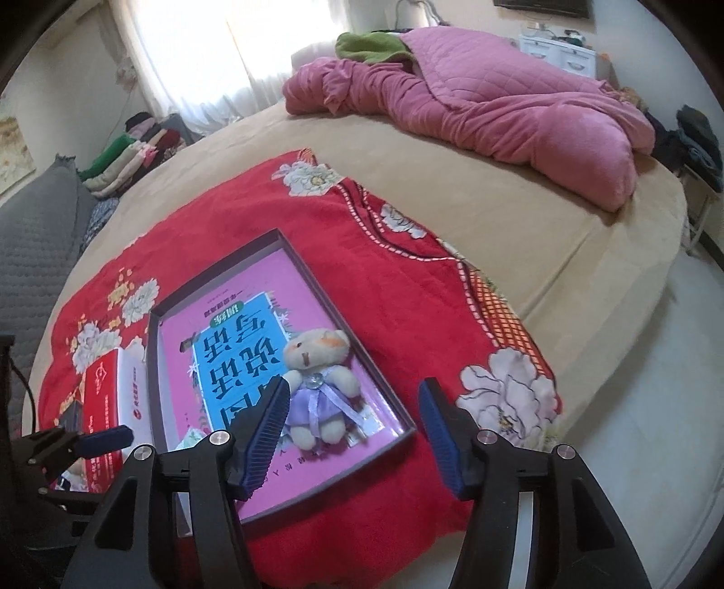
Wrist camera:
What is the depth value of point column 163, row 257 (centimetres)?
Approximately 46.2 cm.
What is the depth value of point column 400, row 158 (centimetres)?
Approximately 48.4 cm.
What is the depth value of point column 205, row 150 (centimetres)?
Approximately 101.8 cm.
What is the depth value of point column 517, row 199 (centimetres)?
Approximately 33.8 cm.
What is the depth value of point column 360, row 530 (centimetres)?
Approximately 16.5 cm.
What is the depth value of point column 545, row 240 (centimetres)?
Approximately 28.2 cm.
